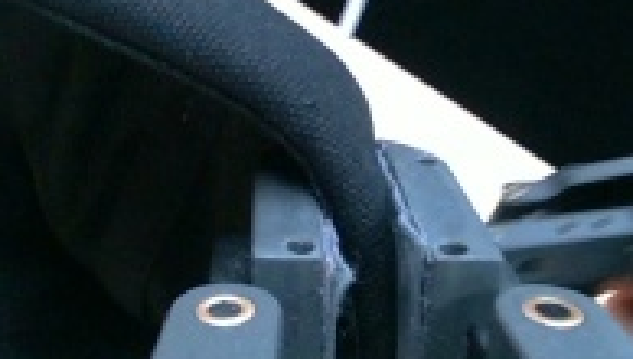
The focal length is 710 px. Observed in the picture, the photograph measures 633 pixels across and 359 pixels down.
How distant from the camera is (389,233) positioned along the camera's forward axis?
0.094m

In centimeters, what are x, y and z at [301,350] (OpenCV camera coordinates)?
(-0.2, 2.0, 8.2)

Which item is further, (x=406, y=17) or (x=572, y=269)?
(x=406, y=17)

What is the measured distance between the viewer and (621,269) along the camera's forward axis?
0.694ft

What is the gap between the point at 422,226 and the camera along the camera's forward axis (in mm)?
88

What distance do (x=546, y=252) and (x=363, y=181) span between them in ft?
0.436

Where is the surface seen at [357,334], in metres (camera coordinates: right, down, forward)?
(0.005, 0.020, 0.095)

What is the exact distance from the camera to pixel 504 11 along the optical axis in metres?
1.137

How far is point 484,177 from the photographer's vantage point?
1.717 feet

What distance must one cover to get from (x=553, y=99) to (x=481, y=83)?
119mm

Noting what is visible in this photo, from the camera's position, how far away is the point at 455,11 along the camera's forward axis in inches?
46.26

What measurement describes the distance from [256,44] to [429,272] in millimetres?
36

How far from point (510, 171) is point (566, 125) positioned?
0.650 meters

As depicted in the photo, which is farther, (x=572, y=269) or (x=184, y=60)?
(x=572, y=269)

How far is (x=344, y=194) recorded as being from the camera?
0.092m

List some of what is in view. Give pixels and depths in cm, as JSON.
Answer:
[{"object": "fabric", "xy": [363, 243], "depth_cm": 9.3}]

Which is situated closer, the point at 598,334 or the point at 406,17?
the point at 598,334

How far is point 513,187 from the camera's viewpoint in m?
0.234
